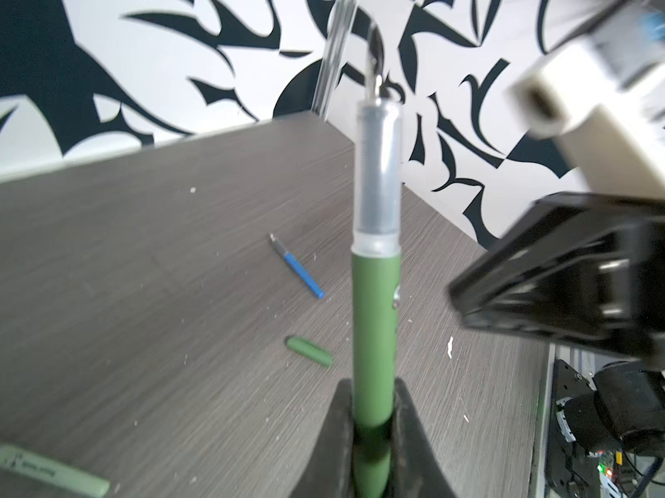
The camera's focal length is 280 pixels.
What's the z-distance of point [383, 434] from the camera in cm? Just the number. 7.3
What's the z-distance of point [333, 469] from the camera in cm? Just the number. 6.2
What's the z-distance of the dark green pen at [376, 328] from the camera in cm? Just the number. 6.6
